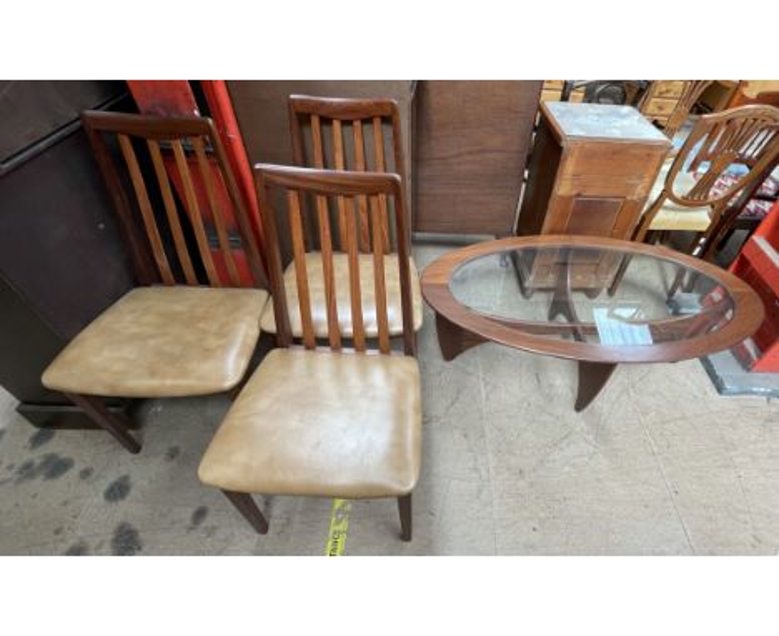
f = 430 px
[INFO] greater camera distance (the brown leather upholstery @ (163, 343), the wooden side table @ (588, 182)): The wooden side table
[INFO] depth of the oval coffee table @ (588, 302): 1.44m
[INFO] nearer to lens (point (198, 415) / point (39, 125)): Point (39, 125)
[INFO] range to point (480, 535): 1.22m
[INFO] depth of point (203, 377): 1.10m
